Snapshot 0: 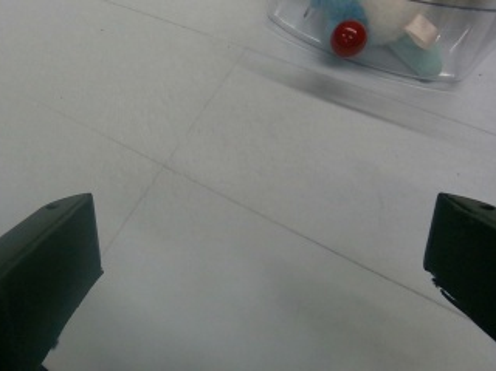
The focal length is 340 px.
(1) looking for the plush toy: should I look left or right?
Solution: right
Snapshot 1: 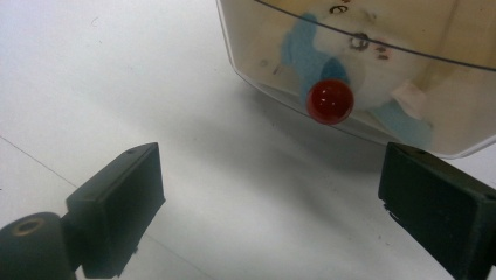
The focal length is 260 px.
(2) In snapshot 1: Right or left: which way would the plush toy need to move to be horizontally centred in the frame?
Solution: left
